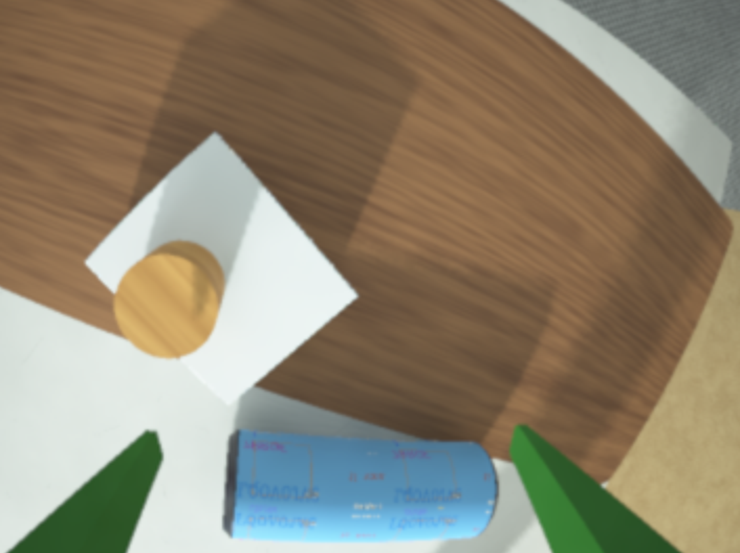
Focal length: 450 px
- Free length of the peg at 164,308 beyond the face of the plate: 0.030 metres
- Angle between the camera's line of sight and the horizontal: 71°
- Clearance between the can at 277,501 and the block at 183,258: 0.027 metres
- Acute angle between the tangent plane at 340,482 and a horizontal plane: 46°
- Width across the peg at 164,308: 0.031 metres
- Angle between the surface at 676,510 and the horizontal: 90°
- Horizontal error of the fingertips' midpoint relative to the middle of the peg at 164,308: 0.056 metres
